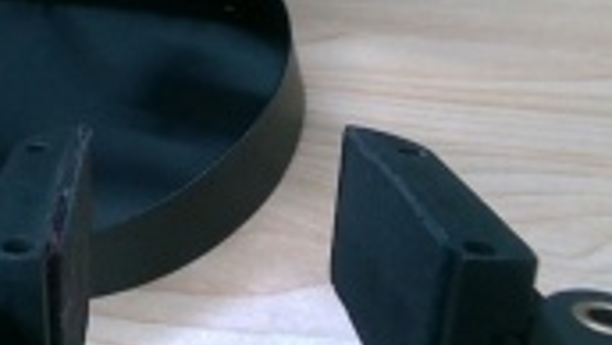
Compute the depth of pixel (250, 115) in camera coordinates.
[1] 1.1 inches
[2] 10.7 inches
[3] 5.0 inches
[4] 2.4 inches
[2]

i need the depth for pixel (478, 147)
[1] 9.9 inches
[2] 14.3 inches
[1]

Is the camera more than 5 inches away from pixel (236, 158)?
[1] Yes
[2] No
[1]

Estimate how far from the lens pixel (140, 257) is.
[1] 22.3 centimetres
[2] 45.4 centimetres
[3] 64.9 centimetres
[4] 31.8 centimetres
[1]

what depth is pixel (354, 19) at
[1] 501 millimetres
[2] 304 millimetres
[2]

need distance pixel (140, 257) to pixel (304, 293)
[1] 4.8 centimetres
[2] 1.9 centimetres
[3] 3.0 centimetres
[1]

